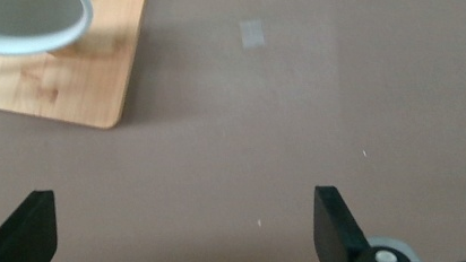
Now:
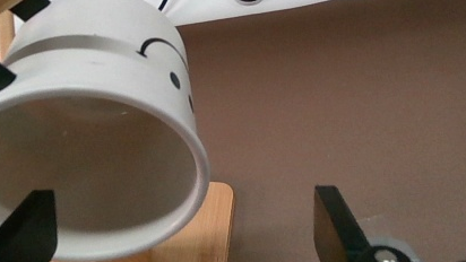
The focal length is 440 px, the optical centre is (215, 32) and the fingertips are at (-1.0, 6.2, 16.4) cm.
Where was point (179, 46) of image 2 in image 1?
out of view
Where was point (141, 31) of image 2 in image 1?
out of view
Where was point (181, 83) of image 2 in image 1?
out of view
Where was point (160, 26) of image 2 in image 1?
out of view
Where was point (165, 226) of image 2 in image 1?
[65, 35]
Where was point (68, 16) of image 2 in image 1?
out of view
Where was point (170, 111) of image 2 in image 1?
out of view
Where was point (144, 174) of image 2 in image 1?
out of view
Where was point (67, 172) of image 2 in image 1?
out of view
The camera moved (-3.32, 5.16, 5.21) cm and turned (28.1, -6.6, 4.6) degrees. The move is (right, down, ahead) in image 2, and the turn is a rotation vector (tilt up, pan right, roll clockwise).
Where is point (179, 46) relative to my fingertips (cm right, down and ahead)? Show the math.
Match in image 1: out of view, so can't triangulate
Depth by eye ≈ 20.8 cm
Right of the camera = (x - centre x) · depth / focal length = (179 - 215) · 20.8 / 440 = -1.7 cm
Down from the camera = (y - centre y) · depth / focal length = (46 - 32) · 20.8 / 440 = 0.7 cm
From the fingertips = (right, down, depth) - fingertips = (-1.7, 0.7, 20.8) - (-1.0, 6.2, 16.4) = (-0.7, -5.5, 4.4) cm
Between the fingers? no
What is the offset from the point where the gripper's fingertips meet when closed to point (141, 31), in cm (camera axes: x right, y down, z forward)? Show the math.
Match in image 1: out of view, so can't triangulate
Depth by eye ≈ 18.6 cm
Right of the camera = (x - centre x) · depth / focal length = (141 - 215) · 18.6 / 440 = -3.1 cm
Down from the camera = (y - centre y) · depth / focal length = (31 - 32) · 18.6 / 440 = 0.0 cm
From the fingertips = (right, down, depth) - fingertips = (-3.1, 0.0, 18.6) - (-1.0, 6.2, 16.4) = (-2.1, -6.2, 2.2) cm
Between the fingers? no
